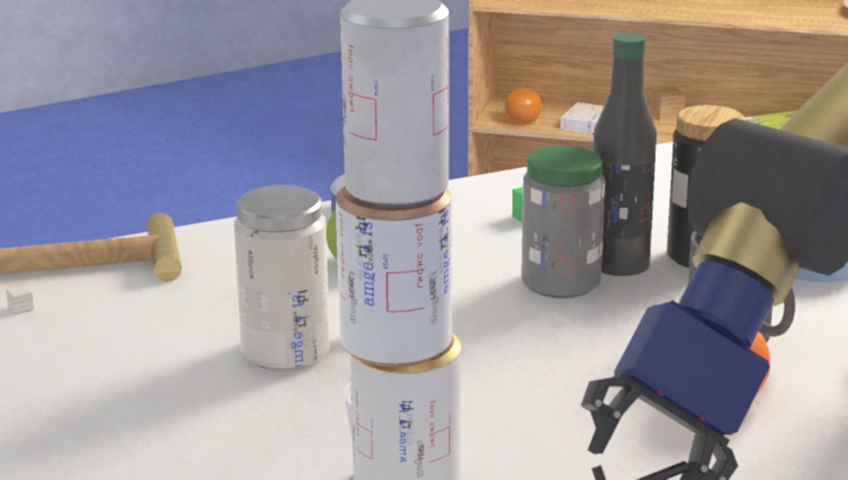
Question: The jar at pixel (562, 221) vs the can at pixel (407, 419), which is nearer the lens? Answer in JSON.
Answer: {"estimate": "can"}

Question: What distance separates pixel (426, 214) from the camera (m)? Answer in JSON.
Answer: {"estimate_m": 1.07}

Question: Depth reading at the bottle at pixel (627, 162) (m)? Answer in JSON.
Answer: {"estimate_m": 1.61}

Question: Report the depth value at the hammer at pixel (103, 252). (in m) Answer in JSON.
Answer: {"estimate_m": 1.67}

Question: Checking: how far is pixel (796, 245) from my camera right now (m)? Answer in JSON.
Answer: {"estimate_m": 1.15}

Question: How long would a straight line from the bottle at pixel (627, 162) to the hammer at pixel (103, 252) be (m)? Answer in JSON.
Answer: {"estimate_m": 0.52}

